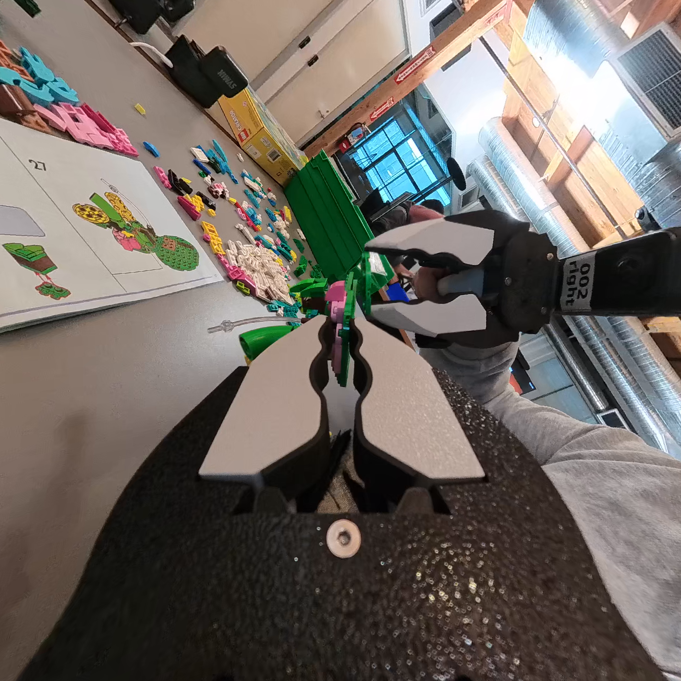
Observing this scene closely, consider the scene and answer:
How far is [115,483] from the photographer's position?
133 mm

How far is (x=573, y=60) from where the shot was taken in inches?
82.97

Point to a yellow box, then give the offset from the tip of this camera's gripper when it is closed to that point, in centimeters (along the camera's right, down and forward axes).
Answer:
(258, 136), offset (-16.2, -38.9, 41.4)

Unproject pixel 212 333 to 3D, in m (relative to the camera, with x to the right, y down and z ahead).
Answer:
(-0.107, -0.006, 0.238)

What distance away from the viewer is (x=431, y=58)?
2991 mm

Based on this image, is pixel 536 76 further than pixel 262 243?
Yes

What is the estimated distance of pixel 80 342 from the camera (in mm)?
149

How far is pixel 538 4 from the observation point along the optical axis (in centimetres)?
214.8

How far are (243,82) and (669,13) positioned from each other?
3.631m

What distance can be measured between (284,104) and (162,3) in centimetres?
480.7

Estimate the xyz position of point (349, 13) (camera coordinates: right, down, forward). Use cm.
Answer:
(10.4, -391.6, 342.0)

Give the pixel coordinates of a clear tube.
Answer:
(228, 326)

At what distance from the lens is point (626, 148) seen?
2062mm

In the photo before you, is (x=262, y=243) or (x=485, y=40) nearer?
(x=262, y=243)

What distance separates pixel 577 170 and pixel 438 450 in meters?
4.585

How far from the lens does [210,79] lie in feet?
1.439

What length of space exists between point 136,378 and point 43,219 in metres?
0.103

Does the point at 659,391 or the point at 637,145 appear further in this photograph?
the point at 659,391

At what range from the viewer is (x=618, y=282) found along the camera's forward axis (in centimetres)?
17.0
